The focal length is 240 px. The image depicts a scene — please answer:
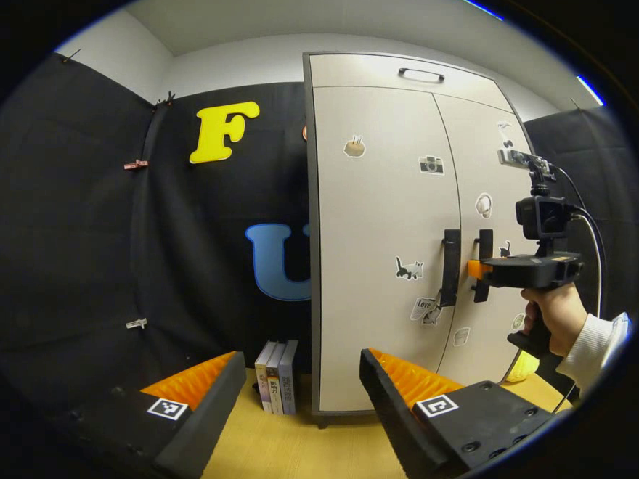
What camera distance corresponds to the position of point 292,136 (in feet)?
2.602

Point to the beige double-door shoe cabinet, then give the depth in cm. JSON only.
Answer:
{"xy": [380, 198], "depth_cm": 37.9}

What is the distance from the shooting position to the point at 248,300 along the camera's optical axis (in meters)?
0.810

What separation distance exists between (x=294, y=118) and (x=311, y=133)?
0.524 m

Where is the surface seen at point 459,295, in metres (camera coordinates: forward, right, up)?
(0.373, 0.264, -0.114)

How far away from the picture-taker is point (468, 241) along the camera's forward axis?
368 millimetres

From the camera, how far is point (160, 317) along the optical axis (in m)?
0.702

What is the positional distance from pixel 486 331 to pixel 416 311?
0.642 feet

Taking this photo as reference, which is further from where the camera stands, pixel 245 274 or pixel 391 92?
pixel 245 274

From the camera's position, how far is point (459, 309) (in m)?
0.375

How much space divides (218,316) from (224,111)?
3.035 feet

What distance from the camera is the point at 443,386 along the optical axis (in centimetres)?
8.0

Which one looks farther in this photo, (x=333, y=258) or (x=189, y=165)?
(x=189, y=165)

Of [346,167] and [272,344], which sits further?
[272,344]

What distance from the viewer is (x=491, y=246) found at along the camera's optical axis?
0.328 meters

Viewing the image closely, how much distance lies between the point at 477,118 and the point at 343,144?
328 millimetres

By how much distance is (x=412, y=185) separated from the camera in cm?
37.5

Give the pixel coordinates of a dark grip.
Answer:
(421, 74)

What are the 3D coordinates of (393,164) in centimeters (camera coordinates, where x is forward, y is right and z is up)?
(37.5, 13.0, 14.8)
